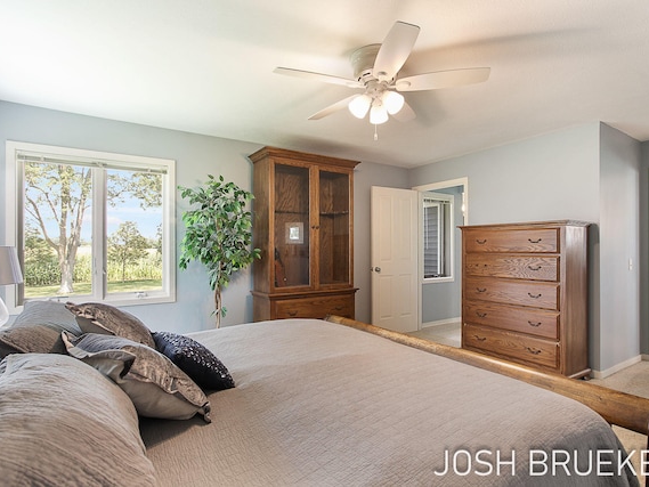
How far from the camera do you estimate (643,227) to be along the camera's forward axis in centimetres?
388

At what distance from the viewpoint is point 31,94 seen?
271cm

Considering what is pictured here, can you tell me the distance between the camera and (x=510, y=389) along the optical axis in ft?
4.19

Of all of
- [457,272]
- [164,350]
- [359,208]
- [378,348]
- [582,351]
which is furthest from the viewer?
[457,272]

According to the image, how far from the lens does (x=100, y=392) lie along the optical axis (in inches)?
31.8

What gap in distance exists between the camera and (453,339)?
4749mm

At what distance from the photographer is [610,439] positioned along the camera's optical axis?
1141 millimetres

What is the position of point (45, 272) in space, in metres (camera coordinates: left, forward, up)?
(2.42, 3.06, -0.25)

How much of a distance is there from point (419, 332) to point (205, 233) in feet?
11.0

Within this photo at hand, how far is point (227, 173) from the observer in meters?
3.85

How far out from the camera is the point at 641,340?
388 centimetres

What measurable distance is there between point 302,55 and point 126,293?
270cm

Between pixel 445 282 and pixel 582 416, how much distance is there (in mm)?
4799

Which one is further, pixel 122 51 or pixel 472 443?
pixel 122 51

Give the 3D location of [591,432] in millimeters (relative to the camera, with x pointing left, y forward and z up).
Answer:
(-839, 1103, -595)

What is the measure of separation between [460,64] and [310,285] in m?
2.51

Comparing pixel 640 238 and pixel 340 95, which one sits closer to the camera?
pixel 340 95

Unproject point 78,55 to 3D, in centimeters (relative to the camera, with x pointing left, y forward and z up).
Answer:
(150, 215, 114)

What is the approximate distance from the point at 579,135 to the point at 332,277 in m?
2.88

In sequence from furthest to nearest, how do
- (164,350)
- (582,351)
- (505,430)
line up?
1. (582,351)
2. (164,350)
3. (505,430)

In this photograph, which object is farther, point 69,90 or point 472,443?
point 69,90

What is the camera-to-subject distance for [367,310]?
486cm

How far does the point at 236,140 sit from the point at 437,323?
13.3ft
